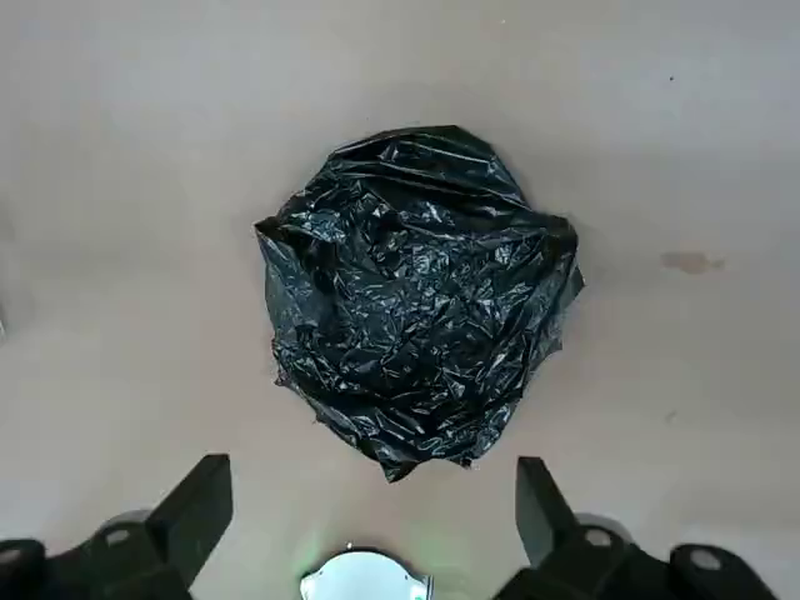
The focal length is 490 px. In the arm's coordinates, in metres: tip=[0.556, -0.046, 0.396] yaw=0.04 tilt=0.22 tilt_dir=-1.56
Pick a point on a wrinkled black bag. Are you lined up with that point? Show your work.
Wrinkled black bag: at (420, 288)
Spot straight below the gripper: (402, 232)
Offset right in the image ≈ 0.019 m
Offset up in the image ≈ -0.067 m
Image right, in the arm's axes = (cos(yaw), sin(yaw)) = (cos(0.04), sin(0.04)) = (0.999, 0.040)
Image up, in the arm's axes = (-sin(yaw), cos(yaw)) = (-0.040, 0.999)
Move = offset right * image right + offset up * image up = 0.019 * (0.999, 0.040) + (-0.067) * (-0.040, 0.999) = (0.022, -0.066) m
New position = tip + move = (0.556, -0.046) + (0.022, -0.066) = (0.578, -0.112) m
Length of the move = sqrt(0.022^2 + (-0.066)^2) = 0.070 m
Lined up (within 0.02 m)? 0.070 >= 0.02, so no
